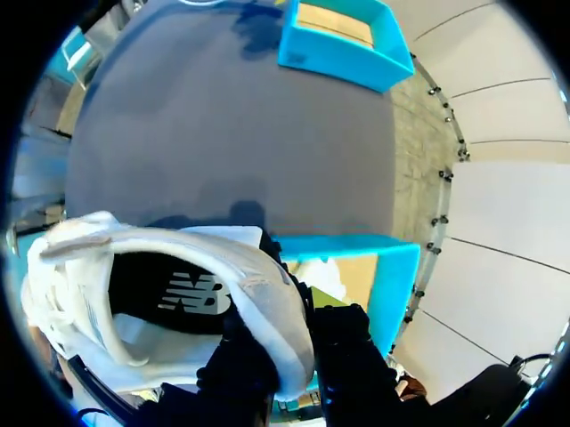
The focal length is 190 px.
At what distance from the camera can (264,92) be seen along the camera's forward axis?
33.8cm

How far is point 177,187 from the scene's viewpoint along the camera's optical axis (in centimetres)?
32.2

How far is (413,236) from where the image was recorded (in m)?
1.520

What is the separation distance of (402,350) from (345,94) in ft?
8.002

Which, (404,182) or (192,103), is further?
(404,182)

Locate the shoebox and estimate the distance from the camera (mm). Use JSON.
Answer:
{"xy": [392, 267], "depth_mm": 401}

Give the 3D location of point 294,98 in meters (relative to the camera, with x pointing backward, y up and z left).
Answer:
(-0.357, 0.270, 0.008)

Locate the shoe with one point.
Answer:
(168, 286)

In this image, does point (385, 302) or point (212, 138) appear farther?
point (385, 302)

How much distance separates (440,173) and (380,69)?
1806 millimetres

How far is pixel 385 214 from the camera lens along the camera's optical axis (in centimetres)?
45.7

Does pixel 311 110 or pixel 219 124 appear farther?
pixel 311 110

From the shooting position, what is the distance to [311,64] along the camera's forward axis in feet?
1.063

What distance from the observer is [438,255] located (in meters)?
1.557

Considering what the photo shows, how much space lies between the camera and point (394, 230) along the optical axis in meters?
1.434

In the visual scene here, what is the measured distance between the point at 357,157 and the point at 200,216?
37.3 cm

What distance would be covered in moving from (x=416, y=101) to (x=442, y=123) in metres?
0.496

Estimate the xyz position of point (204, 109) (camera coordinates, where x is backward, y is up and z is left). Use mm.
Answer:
(-311, 230, 197)

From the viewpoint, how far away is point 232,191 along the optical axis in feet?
1.162
